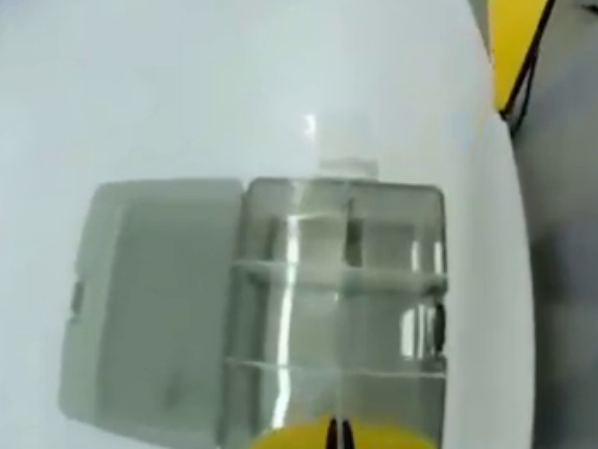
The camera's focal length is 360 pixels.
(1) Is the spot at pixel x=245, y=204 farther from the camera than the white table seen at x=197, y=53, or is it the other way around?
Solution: the white table seen at x=197, y=53
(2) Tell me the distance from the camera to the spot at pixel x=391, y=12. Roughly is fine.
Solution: 13 inches
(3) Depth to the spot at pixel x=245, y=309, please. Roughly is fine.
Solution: 8 inches
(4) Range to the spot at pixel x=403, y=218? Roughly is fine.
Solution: 9 inches
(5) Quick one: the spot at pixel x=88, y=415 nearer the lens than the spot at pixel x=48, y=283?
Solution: yes
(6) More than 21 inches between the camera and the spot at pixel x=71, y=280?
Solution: no
